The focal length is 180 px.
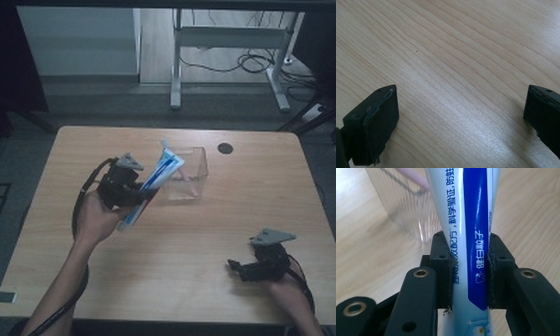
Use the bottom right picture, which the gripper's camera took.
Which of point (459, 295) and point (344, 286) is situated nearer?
point (459, 295)

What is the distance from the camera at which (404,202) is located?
0.649 ft

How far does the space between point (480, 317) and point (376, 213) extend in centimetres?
25.4

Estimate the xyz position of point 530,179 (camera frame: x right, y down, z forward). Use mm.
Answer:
(158, -140, 340)

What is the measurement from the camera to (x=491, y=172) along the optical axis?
0.260ft

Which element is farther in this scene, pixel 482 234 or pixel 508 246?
pixel 508 246

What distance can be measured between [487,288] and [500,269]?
0.013 m

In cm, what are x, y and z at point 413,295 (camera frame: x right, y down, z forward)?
(-1.2, 1.5, 6.4)

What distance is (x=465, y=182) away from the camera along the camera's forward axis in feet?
0.255

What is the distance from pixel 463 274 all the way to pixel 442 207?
0.107 feet

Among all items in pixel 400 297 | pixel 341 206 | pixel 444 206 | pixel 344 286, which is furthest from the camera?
pixel 341 206

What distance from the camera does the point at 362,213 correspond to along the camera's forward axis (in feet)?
0.934

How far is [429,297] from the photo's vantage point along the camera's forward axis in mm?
62

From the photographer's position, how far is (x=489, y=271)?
8.4 centimetres

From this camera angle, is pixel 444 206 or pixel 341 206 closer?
pixel 444 206

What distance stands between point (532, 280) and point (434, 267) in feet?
0.134

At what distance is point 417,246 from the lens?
26.5cm

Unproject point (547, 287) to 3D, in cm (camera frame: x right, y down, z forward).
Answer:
(3.7, 1.3, 6.7)

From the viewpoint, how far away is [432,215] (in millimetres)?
206

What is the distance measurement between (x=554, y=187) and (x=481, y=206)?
33.2cm

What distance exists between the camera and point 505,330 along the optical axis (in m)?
0.223

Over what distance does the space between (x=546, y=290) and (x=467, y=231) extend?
0.130 ft

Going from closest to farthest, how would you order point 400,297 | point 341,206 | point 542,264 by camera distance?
point 400,297
point 542,264
point 341,206
